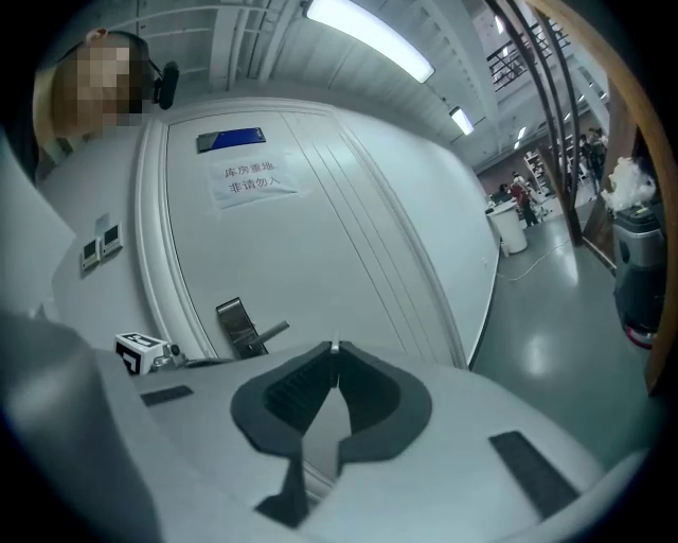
point-to-point distance the paper notice seen at (254, 177)–the lock plate seen at (238, 322):
52.6 cm.
the lock plate seen at (238, 322) depth estimate:
40.3 cm.
depth to the paper notice seen at (254, 177):
52.9 cm.
lens-to-spot at (424, 133) distance:
179.3 cm.
spatial distance the spot at (486, 258) to the spot at (439, 175):
117.0 cm.
